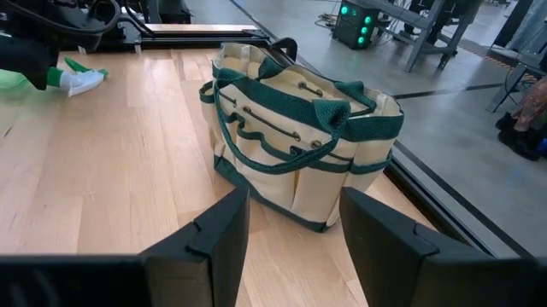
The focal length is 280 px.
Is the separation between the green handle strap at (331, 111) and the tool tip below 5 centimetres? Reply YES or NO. NO
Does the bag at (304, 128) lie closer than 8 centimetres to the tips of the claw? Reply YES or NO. NO
